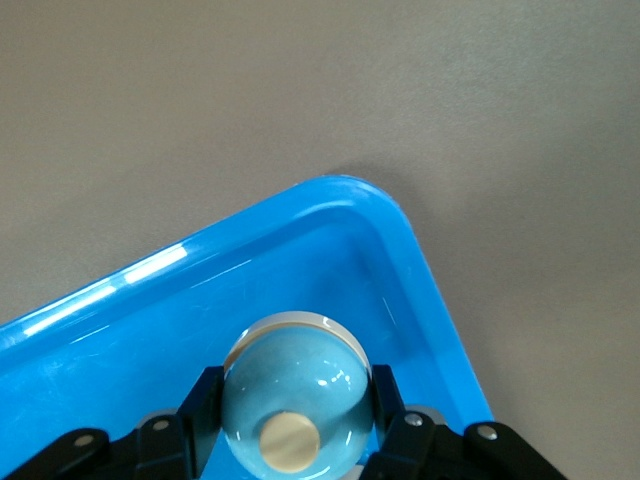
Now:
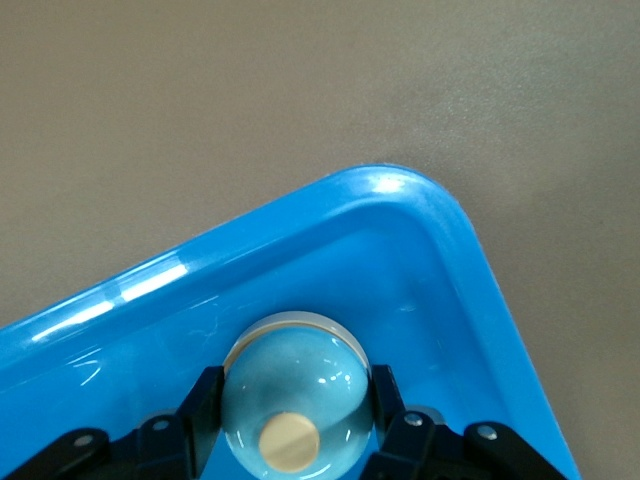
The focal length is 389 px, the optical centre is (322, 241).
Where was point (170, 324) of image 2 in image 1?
[174, 301]
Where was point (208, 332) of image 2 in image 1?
[205, 307]
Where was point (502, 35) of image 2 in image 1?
[444, 61]
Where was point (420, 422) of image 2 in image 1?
on the gripper
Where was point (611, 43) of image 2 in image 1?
[531, 69]
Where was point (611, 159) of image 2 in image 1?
[531, 165]
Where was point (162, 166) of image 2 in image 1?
[162, 172]
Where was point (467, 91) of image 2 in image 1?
[415, 108]
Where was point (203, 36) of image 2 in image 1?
[193, 61]
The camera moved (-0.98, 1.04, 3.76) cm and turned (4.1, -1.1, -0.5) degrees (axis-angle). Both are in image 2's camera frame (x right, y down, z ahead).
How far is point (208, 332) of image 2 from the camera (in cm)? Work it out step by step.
In image 1: (205, 307)
Lens distortion: small
With the camera's turn undone = (205, 307) rotated by (-4.1, 1.1, 0.5) degrees = (211, 335)
Parallax in x = 211 − 208 = 3 px, too small to triangulate
Depth ≈ 16.9 cm
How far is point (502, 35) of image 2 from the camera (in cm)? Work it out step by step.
In image 1: (444, 61)
Lens distortion: small
With the camera's turn undone = (444, 61) rotated by (-4.1, 1.1, 0.5) degrees = (450, 94)
Parallax in y = 94 − 35 = 59 px
Pixels from centre = 94 − 241 = -147 px
Depth = (focal length × move down − pixels from centre × move ahead) ÷ parallax = (389 × 1.04 − (-147) × 3.76) ÷ 59 = (404.56 − (-552.72)) ÷ 59 = 957.28 ÷ 59 = 16.2 cm
